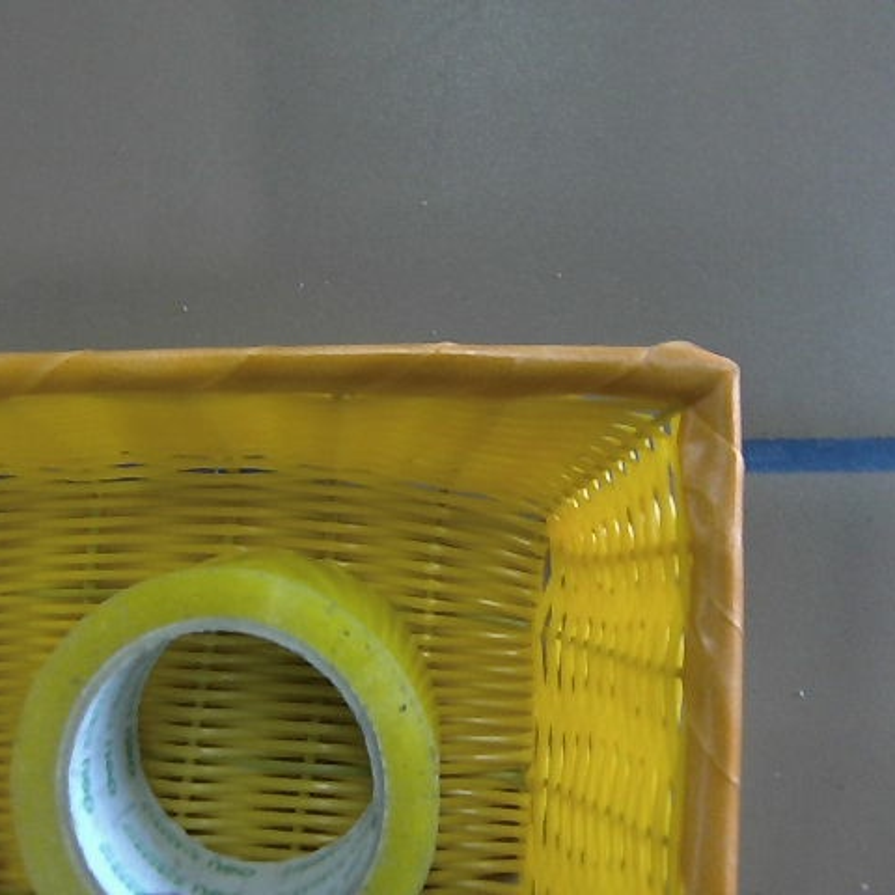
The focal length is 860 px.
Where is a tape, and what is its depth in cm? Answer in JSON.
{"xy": [96, 834], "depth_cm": 22.3}
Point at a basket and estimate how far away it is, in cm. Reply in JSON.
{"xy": [536, 498], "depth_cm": 24.9}
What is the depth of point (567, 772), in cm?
24.0
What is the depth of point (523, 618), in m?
0.254
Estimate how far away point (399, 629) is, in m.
0.250
